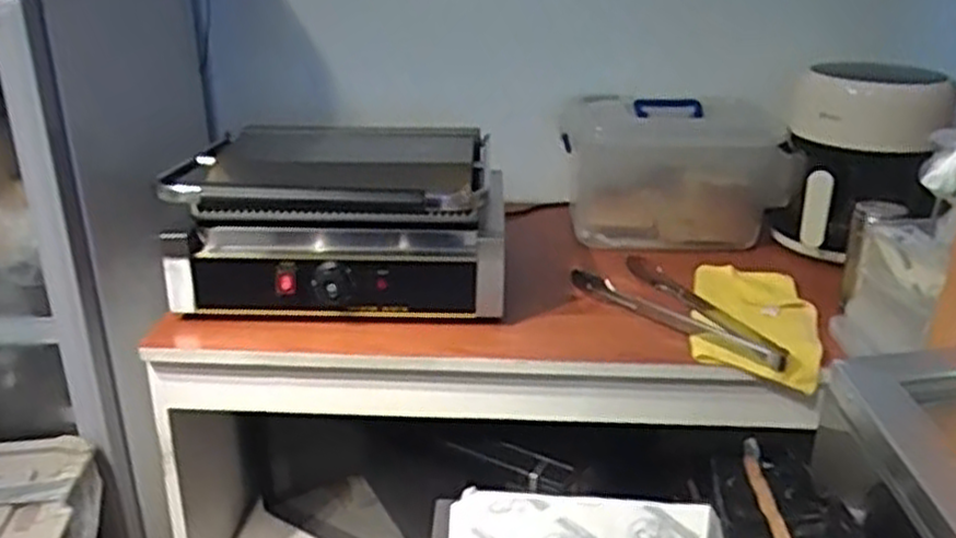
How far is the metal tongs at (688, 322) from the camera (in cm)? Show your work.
Edges: (570, 273), (785, 360)
True span ≈ 30.6 cm
Span in the image = √((785 - 570)² + (360 - 273)²) = 232 px
Focal length ≈ 840 px
Distance = focal length × true span / span in the image = 840 × 30.6 / 232 = 110.8 cm
